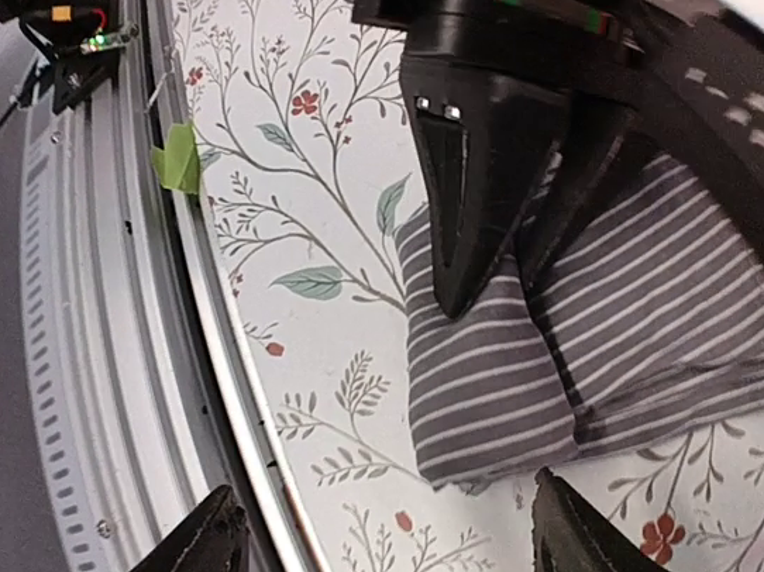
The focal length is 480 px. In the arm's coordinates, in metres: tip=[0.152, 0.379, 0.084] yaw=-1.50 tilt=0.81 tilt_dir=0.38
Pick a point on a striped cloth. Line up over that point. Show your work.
Striped cloth: at (657, 331)
Where the gripper would land: (428, 484)
Offset right in the image ~ 0.073 m
Offset up in the image ~ 0.040 m
Image right, in the arm's axes = (cos(yaw), sin(yaw)) = (cos(-1.50), sin(-1.50)) = (0.071, -0.997)
Image up, in the arm's axes = (-sin(yaw), cos(yaw)) = (0.997, 0.071)
Move = offset right * image right + offset up * image up = 0.073 * (0.071, -0.997) + 0.040 * (0.997, 0.071) = (0.045, -0.070) m
Goal = tip + move = (0.152, 0.379) + (0.045, -0.070) = (0.197, 0.309) m
Length of the move = sqrt(0.045**2 + (-0.070)**2) = 0.083 m
Already lined up (within 0.02 m)? 0.083 >= 0.02, so no
